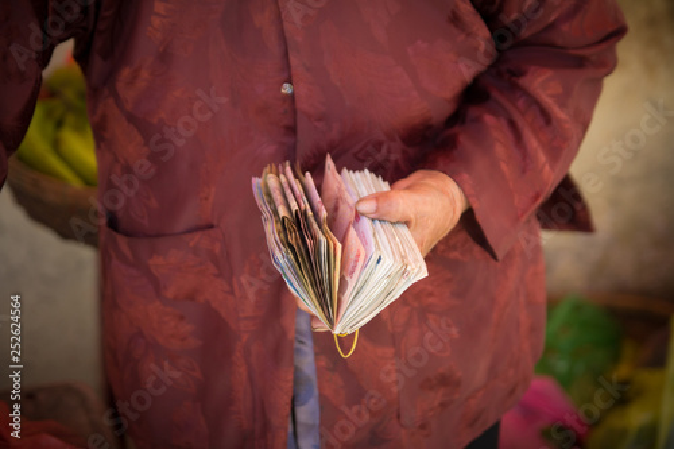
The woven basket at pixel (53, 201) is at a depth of 828 millimetres.
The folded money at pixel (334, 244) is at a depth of 426 millimetres.
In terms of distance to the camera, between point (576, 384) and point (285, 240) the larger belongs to point (576, 384).
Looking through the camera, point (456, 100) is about 611 millimetres away.
